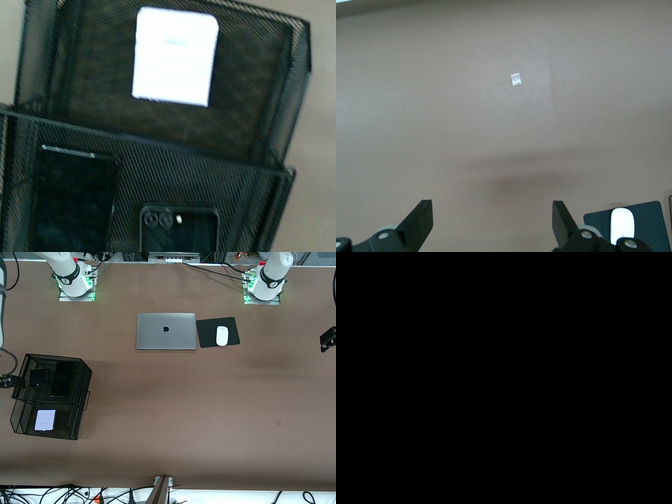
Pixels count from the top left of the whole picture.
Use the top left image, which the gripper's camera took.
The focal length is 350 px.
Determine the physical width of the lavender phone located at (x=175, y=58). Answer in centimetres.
7.4 centimetres
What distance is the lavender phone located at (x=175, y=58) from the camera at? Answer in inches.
13.2 inches
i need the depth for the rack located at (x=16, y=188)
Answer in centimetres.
34.4 centimetres
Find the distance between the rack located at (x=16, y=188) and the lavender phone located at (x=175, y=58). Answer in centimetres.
20.1 centimetres
